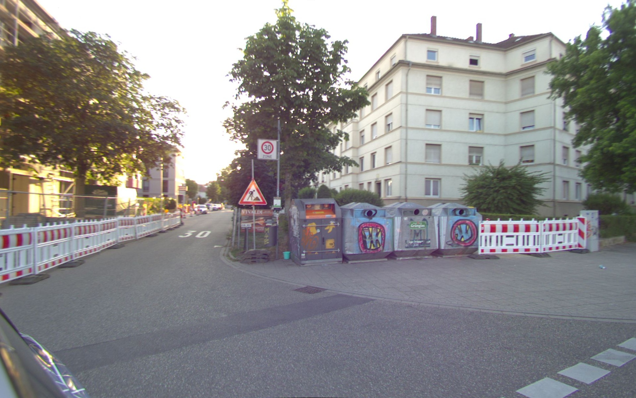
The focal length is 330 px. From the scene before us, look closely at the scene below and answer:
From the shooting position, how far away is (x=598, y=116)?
51.3ft

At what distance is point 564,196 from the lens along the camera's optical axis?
2947 centimetres

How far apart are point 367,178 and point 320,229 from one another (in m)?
27.9

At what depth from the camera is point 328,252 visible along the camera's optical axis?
908 centimetres

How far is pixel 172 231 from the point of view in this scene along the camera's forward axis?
71.2 ft

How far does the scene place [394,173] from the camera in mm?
29722

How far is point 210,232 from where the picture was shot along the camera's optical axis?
74.2 ft

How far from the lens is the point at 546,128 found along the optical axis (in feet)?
92.6

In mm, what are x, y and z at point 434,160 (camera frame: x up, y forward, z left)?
(3304, 29689, -10883)

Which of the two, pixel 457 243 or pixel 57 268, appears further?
pixel 457 243

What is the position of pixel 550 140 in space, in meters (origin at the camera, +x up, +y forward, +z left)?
(4.77, 28.05, -20.10)

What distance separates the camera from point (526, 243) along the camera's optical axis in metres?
12.7

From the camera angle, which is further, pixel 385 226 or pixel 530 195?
pixel 530 195

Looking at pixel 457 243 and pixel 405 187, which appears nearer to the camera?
pixel 457 243

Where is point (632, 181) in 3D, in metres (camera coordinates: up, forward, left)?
(0.71, 14.55, -14.07)

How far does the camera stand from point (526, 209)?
56.6 ft

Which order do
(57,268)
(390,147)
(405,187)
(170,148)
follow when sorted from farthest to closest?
(390,147) > (405,187) > (170,148) > (57,268)

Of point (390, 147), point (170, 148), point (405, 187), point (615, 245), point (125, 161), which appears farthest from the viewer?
point (390, 147)

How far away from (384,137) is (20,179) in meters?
28.2

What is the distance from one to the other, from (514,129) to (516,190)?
16.5 metres

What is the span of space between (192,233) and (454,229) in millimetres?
16244

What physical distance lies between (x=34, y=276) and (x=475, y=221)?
11.4 metres

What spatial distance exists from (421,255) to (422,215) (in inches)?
45.2
